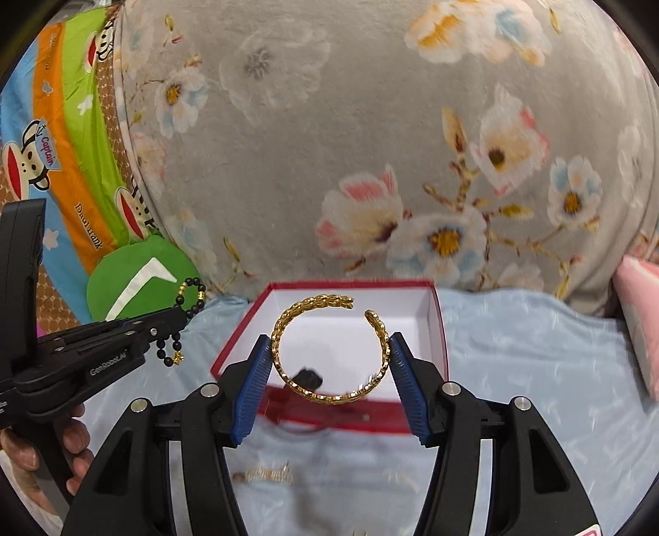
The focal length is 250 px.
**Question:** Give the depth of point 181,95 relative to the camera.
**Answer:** Roughly 36.7 centimeters from the viewpoint.

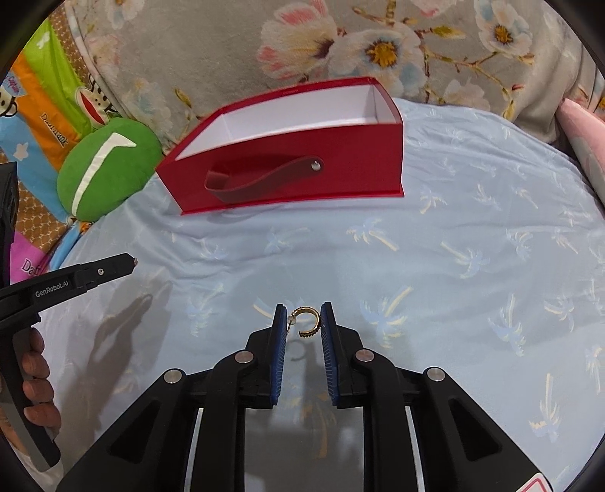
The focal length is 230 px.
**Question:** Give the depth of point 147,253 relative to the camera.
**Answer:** Roughly 27.9 centimeters from the viewpoint.

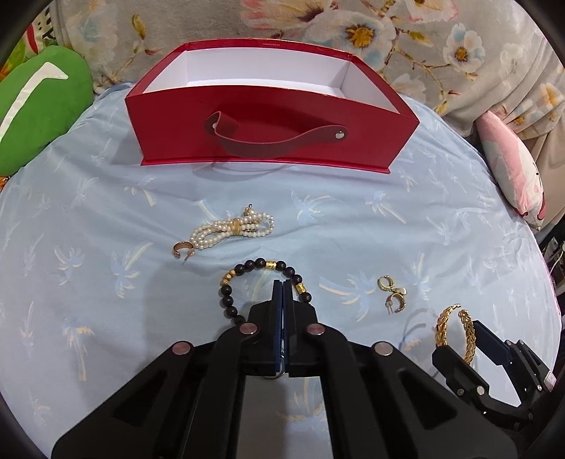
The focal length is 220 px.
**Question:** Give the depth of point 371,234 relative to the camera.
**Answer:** Roughly 20.1 centimeters from the viewpoint.

